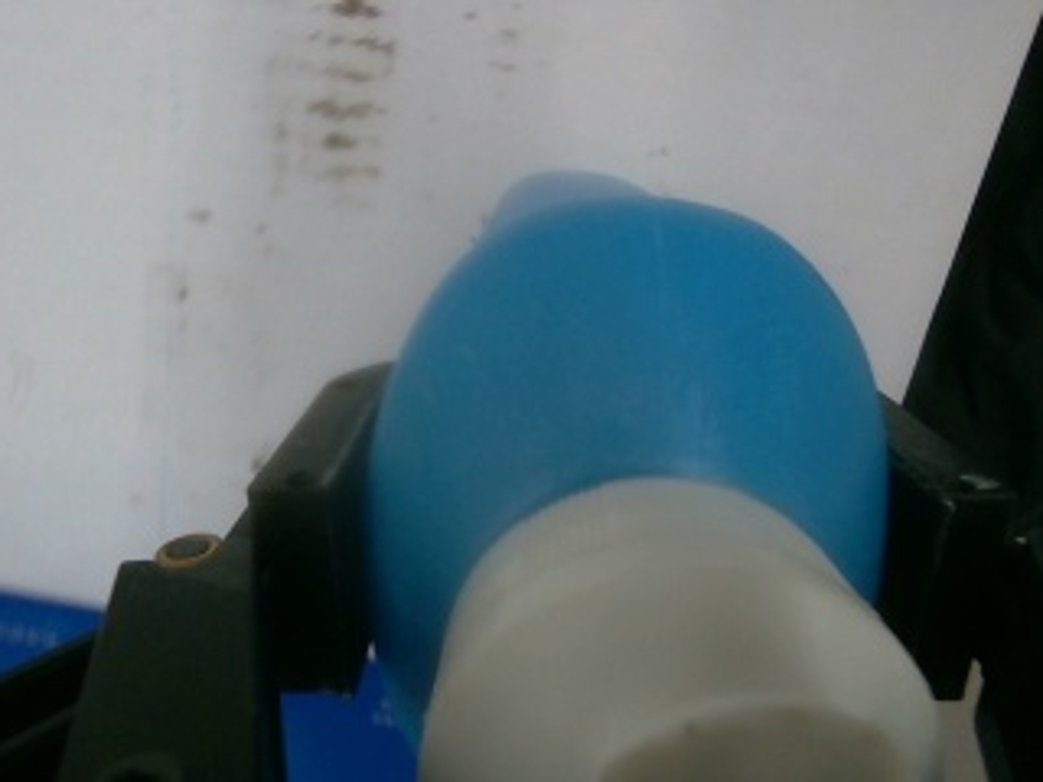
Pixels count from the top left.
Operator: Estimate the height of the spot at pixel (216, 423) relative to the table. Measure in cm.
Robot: ~0.0 cm
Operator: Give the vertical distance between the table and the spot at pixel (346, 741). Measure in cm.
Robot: ~5.2 cm
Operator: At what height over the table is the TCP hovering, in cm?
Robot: ~16.9 cm
